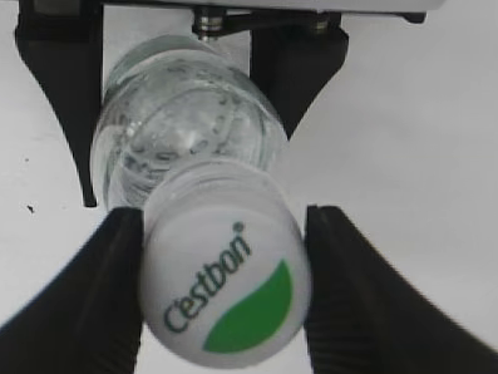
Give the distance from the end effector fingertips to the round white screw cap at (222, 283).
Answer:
roughly 1.5 cm
